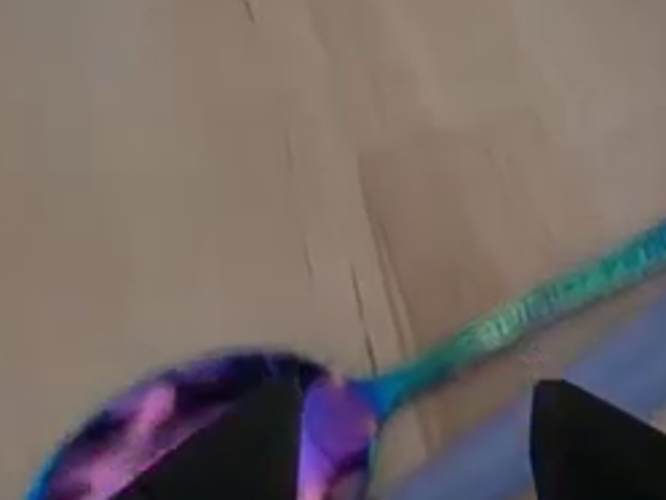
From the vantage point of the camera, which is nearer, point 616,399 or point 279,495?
point 279,495

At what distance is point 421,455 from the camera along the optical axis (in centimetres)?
17.3

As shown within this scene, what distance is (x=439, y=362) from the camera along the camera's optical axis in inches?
6.91

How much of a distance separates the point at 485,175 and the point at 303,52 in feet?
0.17

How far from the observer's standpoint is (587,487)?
8.6cm

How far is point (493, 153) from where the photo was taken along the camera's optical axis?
0.19 m

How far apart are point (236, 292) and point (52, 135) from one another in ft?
0.20

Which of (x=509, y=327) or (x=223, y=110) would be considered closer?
(x=509, y=327)

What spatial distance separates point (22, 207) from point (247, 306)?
59 mm

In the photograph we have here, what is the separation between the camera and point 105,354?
7.36 inches

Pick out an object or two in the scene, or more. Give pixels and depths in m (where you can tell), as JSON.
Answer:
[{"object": "lavender handle", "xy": [600, 381]}, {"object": "iridescent purple-blue spoon", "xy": [143, 423], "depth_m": 0.154}]

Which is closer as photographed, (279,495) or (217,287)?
(279,495)

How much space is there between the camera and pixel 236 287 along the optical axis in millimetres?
189

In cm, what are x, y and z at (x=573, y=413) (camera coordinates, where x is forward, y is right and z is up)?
(9.3, 2.6, -1.8)

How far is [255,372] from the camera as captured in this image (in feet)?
0.53

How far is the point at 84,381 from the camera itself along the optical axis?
185 mm

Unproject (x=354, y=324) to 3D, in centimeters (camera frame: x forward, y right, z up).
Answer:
(18.3, 0.5, -1.6)

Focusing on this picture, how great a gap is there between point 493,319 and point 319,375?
0.128 feet
